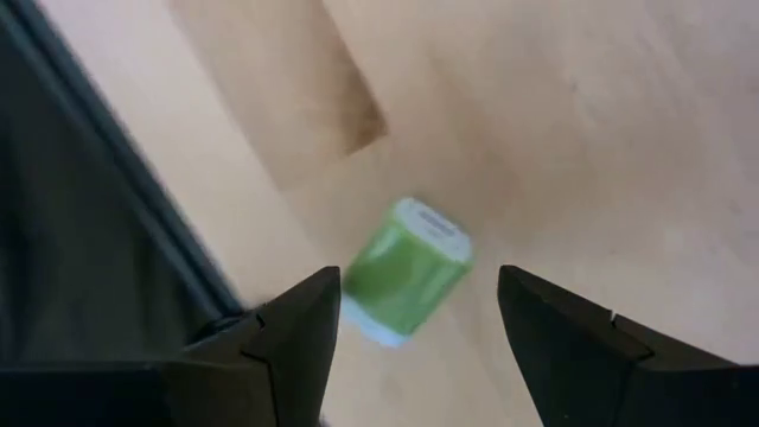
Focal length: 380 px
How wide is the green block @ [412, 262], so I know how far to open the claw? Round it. 3 cm
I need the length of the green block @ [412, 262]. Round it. 4 cm
